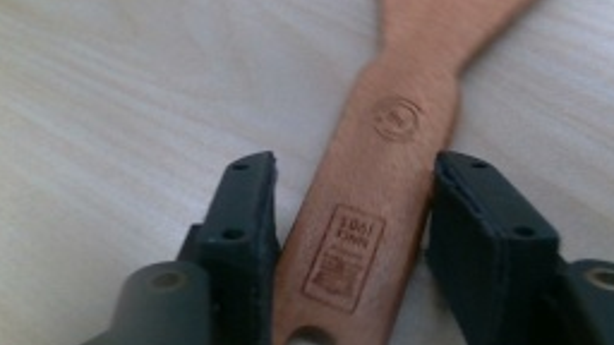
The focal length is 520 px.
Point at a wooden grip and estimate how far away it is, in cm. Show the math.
Position in the image: (348, 252)
Opposite edges: (285, 242), (404, 286)
Span in pixels = sqrt((404 - 285)**2 + (286 - 242)**2) = 127 px
Actual span ~ 2.1 cm
Depth = focal length * actual span / span in pixels = 520 * 2.1 / 127 = 8.6 cm
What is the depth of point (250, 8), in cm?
14.5
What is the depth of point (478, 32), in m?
0.124
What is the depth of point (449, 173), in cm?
8.7
